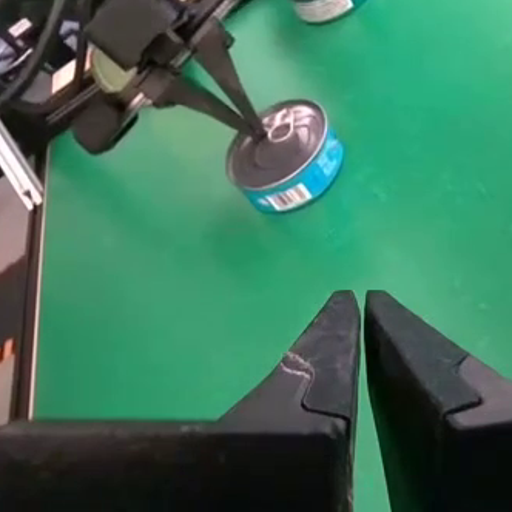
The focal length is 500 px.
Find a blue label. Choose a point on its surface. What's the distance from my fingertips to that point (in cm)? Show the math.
Where the fingertips would meet: at (370, 316), depth: about 10.9 cm
Blue label: at (312, 181), depth: about 35.3 cm
Forward = object depth - fingertip depth = 35.3 - 10.9 = 24.4 cm
Right of the fingertips: about -1.7 cm
Down from the fingertips: about -5.3 cm
Total distance = sqrt(forward^2 + right^2 + down^2) = sqrt(24.4^2 + (-1.7)^2 + (-5.3)^2) = 25.0 cm
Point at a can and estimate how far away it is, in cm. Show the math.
Pixel: (284, 165)
Edges: (235, 184), (332, 131)
Apparent span = sqrt((332 - 235)^2 + (184 - 131)^2) = 111 px
Real span: about 8.0 cm
Distance = focal length * real span / apparent span = 500 * 8.0 / 111 = 36.0 cm
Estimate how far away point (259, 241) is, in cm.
36.7
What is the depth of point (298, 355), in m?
0.075
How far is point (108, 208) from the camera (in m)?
0.480
